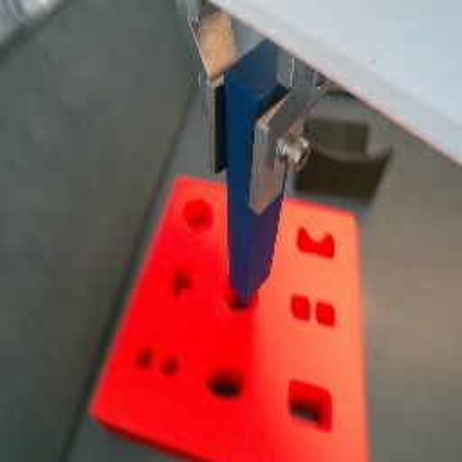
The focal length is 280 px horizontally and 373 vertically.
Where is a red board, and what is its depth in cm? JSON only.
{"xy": [195, 370], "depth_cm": 25.7}
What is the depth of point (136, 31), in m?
0.475
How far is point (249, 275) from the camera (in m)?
0.200
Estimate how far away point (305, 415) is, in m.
0.274
